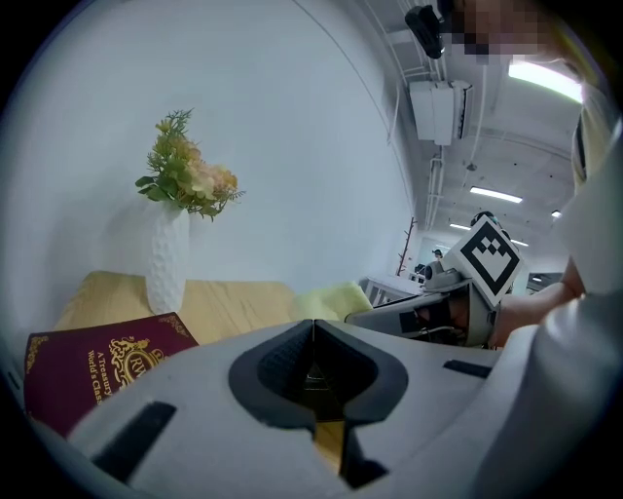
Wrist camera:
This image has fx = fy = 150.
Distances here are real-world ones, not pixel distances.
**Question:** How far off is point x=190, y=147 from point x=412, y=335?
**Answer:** Estimated: 0.38 m.

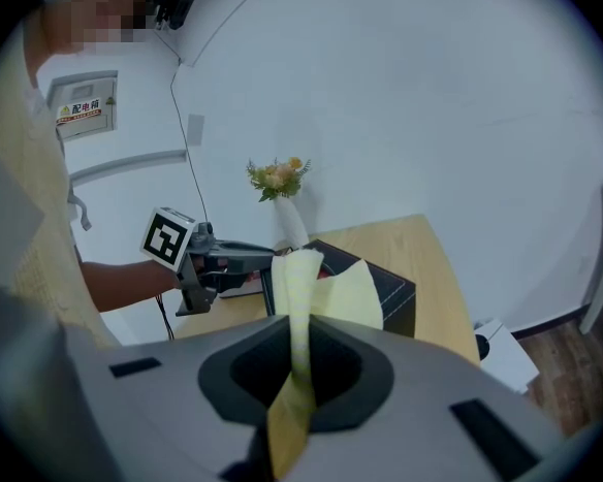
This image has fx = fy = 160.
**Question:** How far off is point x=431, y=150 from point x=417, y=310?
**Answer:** Estimated: 0.46 m.

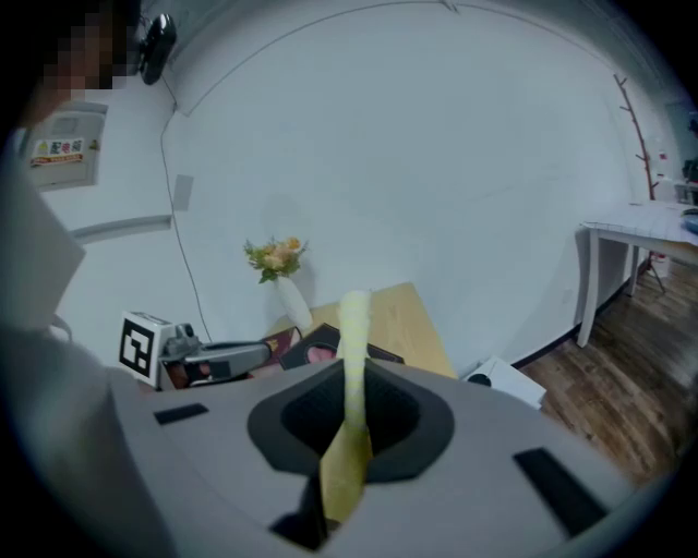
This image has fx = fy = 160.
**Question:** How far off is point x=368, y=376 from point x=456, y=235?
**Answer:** Estimated: 0.61 m.

